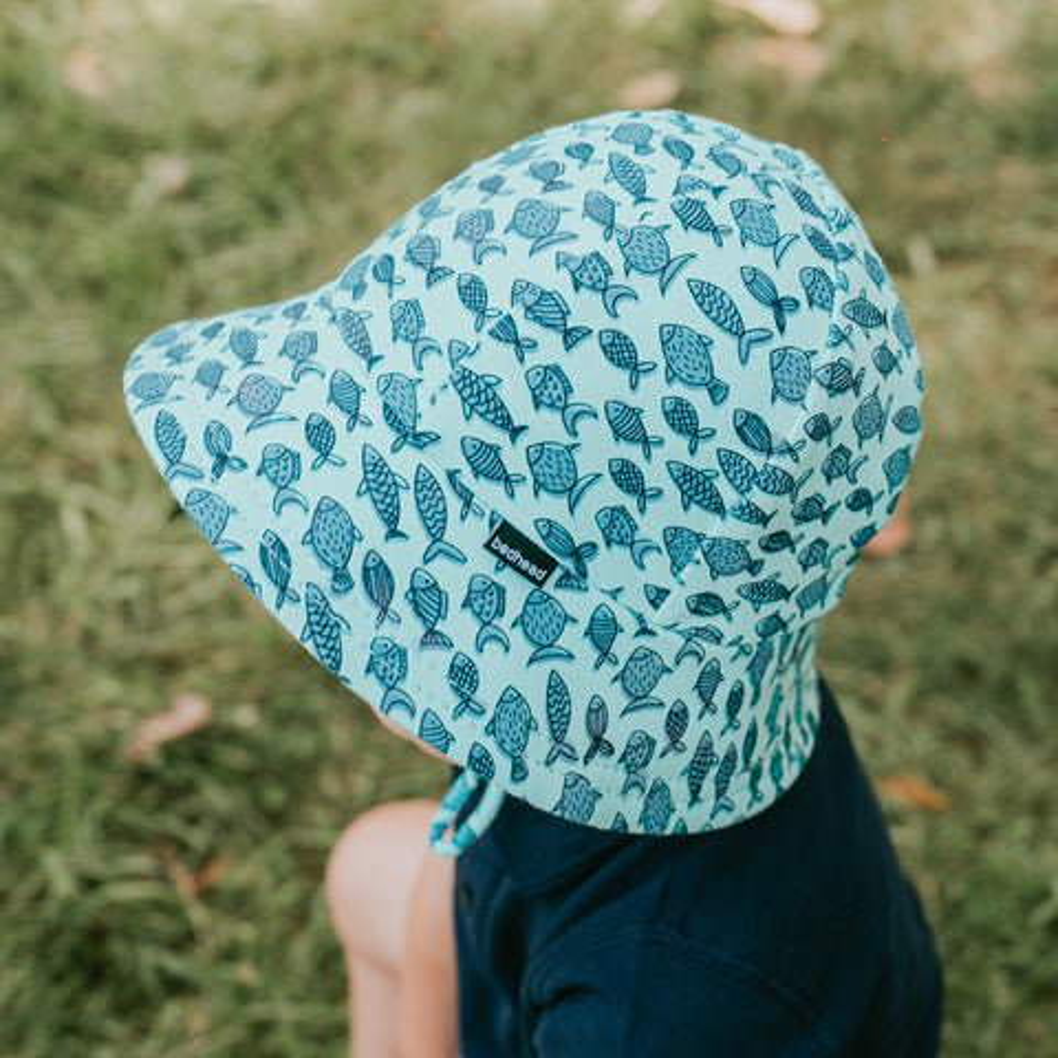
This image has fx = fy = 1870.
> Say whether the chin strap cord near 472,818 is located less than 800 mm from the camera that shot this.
yes
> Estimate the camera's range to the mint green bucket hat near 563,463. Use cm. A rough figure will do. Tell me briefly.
The mint green bucket hat near 563,463 has a depth from the camera of 53 cm.
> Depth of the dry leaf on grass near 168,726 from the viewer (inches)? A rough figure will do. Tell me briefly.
The z-distance from the camera to the dry leaf on grass near 168,726 is 36 in.
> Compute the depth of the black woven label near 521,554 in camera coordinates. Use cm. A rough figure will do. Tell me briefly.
The black woven label near 521,554 has a depth from the camera of 54 cm.
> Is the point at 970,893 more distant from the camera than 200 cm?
no
